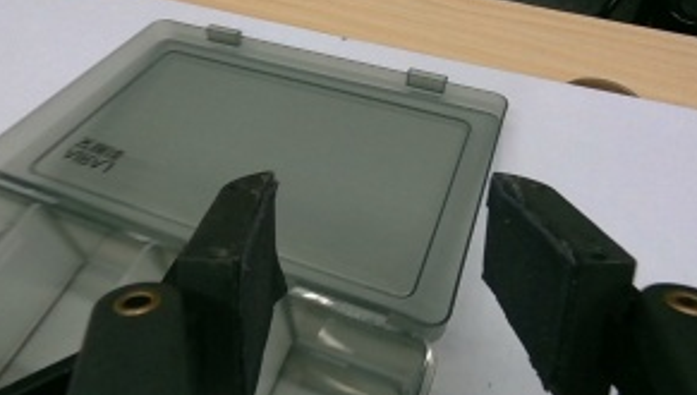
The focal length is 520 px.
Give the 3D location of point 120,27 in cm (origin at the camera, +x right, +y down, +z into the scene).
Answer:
(-13.9, -10.4, 31.1)

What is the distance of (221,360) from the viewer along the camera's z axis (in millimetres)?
73

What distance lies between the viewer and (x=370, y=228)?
0.22 metres

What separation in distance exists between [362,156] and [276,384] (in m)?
0.11

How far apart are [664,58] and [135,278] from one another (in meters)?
0.32

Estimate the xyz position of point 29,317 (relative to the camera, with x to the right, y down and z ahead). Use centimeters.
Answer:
(-12.2, 4.6, 19.8)

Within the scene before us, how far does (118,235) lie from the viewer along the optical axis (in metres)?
0.18

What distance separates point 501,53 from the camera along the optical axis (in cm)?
31.7

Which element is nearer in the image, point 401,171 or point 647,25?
point 401,171

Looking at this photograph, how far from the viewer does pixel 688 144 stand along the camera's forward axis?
0.24 m

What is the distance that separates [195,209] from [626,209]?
18.5cm

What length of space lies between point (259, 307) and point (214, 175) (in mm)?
164

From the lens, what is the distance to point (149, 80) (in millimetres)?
279

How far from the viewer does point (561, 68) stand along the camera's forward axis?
31.0 cm

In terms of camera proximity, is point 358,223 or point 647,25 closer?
point 358,223

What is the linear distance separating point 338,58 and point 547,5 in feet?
4.03

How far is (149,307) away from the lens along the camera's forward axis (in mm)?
67

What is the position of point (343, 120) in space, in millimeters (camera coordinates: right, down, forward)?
(-2, -38, 258)

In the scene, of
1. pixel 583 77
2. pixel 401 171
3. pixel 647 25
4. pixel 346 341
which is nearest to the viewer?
pixel 346 341

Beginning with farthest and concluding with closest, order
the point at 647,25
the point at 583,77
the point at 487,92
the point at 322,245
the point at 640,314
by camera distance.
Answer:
the point at 647,25, the point at 583,77, the point at 487,92, the point at 322,245, the point at 640,314

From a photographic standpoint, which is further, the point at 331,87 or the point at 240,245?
the point at 331,87

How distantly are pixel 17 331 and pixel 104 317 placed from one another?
16.4cm

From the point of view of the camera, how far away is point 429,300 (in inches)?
7.88
